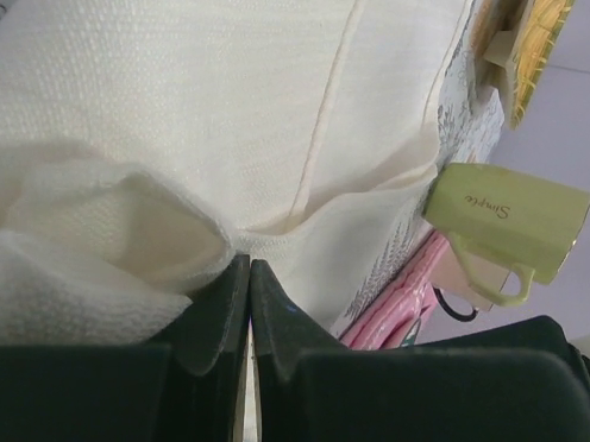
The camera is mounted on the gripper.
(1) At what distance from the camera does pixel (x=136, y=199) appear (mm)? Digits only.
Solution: 94
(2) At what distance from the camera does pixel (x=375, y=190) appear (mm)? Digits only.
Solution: 240
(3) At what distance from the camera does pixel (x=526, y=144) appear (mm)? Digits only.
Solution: 815
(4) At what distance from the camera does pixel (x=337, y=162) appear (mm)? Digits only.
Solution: 193
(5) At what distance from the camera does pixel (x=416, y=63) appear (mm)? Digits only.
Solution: 229
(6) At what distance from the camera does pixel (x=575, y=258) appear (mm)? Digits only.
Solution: 776
